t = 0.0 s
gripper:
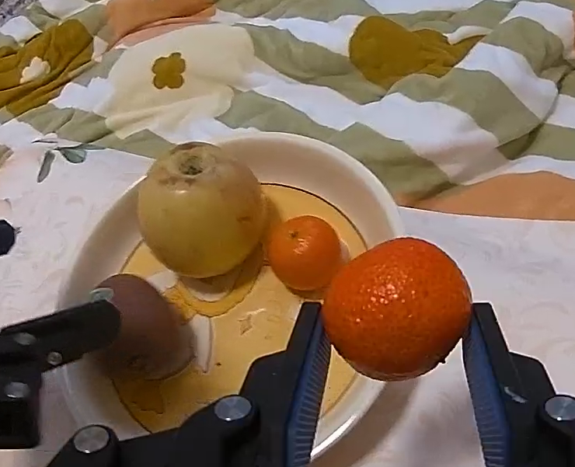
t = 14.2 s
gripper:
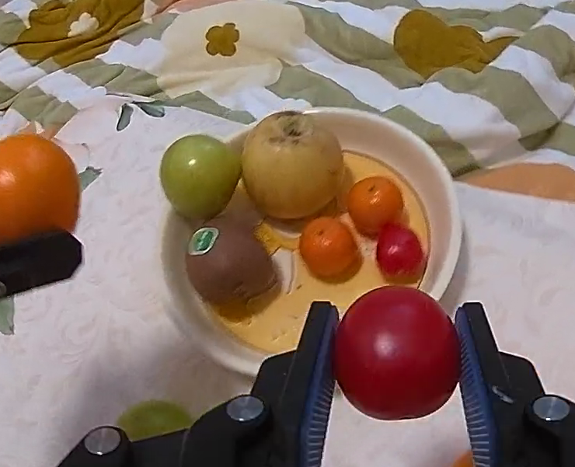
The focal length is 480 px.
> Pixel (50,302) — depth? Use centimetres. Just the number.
36.4
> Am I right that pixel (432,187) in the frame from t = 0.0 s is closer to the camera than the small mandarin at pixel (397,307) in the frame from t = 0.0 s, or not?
No
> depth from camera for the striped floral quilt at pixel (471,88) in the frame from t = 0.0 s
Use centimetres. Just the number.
47.2
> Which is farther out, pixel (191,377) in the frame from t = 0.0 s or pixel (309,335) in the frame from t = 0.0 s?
pixel (191,377) in the frame from t = 0.0 s
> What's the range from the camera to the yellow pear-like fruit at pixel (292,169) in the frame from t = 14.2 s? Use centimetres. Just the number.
29.8
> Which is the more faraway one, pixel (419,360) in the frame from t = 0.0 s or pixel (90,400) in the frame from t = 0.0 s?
pixel (90,400) in the frame from t = 0.0 s
